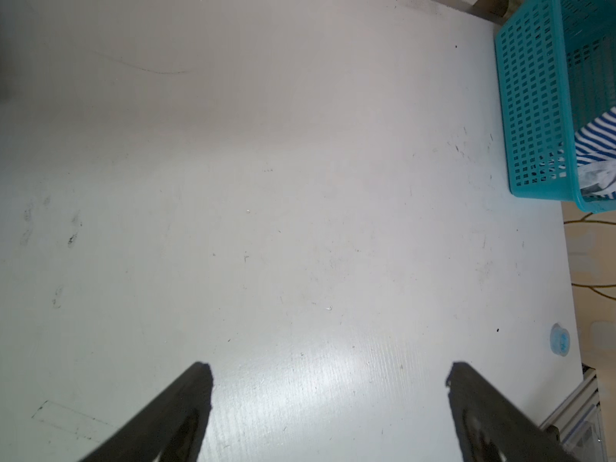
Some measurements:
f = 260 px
**Give me the direct distance from the spot at 559,397 to the spot at 258,367. In centimetres, please. A rough figure will do. Format: JSON**
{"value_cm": 61}

**Which one is more distant from the lens: the spot at 258,367 or the spot at 468,71? Format: JSON**
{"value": "spot at 468,71"}

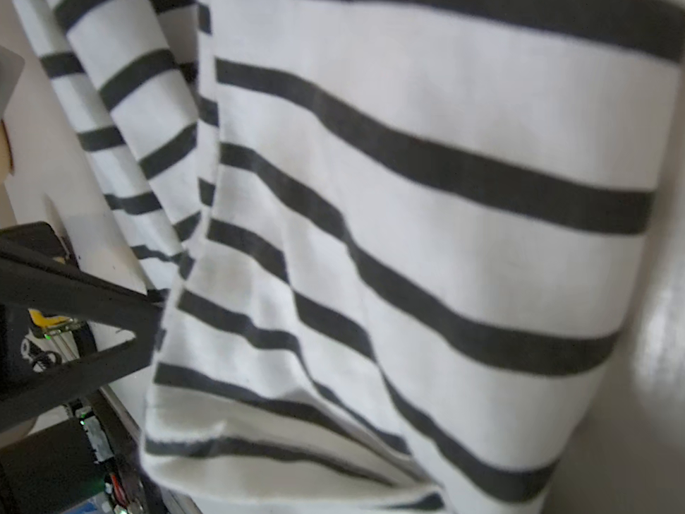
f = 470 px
**Give me the direct distance from the spot at 243,24 to the spot at 635,491. In centimetres, please. A rough figure will do. Format: JSON**
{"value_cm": 10}

**Which one is more distant from the lens: the spot at 125,60 or the spot at 635,491? Format: JSON**
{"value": "spot at 125,60"}

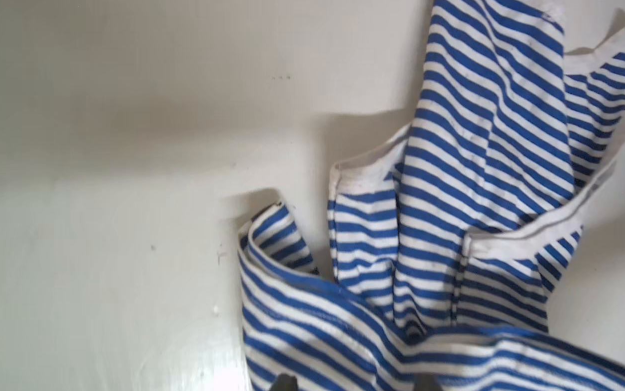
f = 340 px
**Give me the direct distance from the spot at 2,242 to the spot at 205,236. In centimetres, please. A rough figure will do. Format: JSON**
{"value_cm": 7}

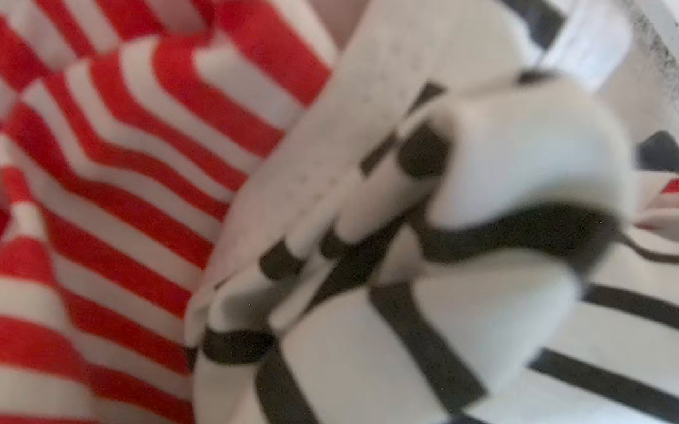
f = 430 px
**Give me the direct distance from the spot at 266,56 to the spot at 548,421. In centimetres, please. A rough figure will do. Format: JSON**
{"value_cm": 9}

